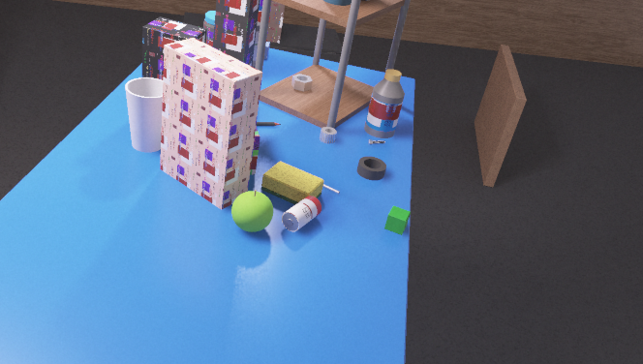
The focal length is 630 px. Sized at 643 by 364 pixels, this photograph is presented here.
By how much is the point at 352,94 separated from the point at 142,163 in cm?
51.1

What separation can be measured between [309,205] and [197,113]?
216 millimetres

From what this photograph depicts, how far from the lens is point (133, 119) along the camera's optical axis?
1.024m

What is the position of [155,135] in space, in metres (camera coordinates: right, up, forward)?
(-0.277, 0.079, 1.044)

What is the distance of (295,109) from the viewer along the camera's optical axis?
4.112 ft

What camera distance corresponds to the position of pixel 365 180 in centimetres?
110.3

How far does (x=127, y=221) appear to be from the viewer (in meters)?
0.903

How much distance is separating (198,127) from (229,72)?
108mm

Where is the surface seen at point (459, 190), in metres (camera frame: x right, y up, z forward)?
(0.620, -0.036, 2.844)

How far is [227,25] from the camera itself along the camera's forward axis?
50.62 inches

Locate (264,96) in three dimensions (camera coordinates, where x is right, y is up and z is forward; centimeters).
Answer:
(-11.6, 17.5, 128.0)

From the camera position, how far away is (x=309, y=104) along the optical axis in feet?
4.216

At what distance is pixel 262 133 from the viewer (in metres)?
1.181

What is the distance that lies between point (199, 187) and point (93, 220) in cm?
16.6

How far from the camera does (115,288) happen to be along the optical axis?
0.791 meters

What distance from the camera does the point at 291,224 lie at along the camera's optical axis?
36.94 inches

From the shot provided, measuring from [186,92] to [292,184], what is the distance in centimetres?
22.0

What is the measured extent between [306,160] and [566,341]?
1.454 m
